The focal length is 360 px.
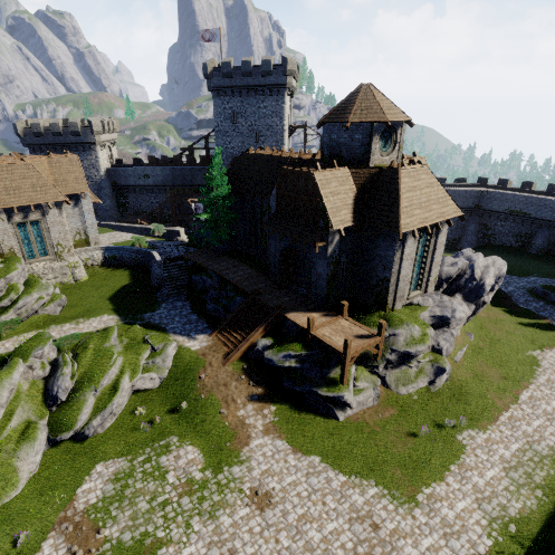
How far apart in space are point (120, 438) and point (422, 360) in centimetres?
1901

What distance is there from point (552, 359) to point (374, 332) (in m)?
14.9

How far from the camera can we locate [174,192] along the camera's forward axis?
5405 cm

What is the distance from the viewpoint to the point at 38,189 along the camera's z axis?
29.7 metres

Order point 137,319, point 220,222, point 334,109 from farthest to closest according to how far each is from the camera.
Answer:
1. point 220,222
2. point 137,319
3. point 334,109

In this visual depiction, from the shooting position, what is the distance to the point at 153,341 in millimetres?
23786

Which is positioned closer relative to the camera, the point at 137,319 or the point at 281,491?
the point at 281,491

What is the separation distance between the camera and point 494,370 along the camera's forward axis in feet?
83.9

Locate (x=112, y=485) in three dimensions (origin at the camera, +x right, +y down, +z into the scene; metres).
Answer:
(-8.18, 10.25, 16.82)

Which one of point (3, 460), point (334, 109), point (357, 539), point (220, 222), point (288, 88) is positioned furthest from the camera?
point (288, 88)

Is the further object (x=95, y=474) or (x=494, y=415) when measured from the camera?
(x=494, y=415)

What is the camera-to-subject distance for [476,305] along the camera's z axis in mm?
28491

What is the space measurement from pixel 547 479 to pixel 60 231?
126 ft

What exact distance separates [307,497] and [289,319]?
10393 millimetres

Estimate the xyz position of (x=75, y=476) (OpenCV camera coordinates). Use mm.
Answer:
(-10259, 10066, 17146)

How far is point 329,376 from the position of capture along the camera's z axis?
21693mm

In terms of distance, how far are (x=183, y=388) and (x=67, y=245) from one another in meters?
19.9

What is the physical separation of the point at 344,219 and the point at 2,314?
82.0 ft

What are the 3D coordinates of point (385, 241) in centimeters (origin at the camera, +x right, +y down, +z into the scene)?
(680, -225, 2334)

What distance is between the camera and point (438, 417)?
21.6m

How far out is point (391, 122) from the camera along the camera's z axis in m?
24.4

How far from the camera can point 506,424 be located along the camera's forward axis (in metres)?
21.4

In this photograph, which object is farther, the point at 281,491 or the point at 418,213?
the point at 418,213
